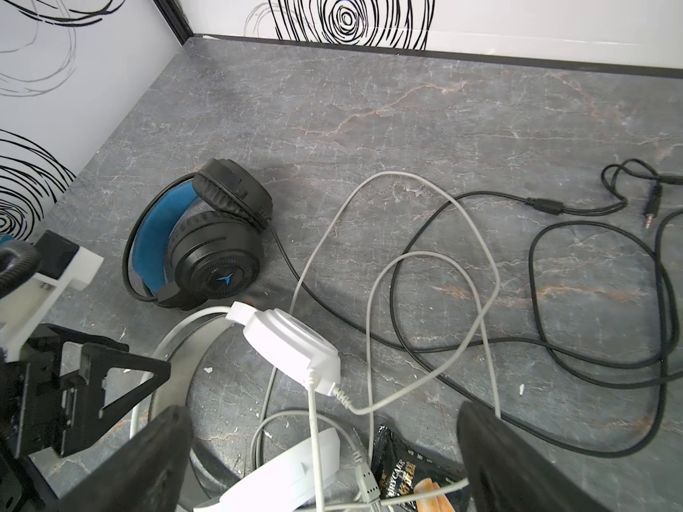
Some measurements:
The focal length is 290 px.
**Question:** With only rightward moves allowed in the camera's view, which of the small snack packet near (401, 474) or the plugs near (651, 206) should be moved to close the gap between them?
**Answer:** The small snack packet

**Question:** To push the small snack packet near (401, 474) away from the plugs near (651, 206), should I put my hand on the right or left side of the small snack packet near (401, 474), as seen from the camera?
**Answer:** Right

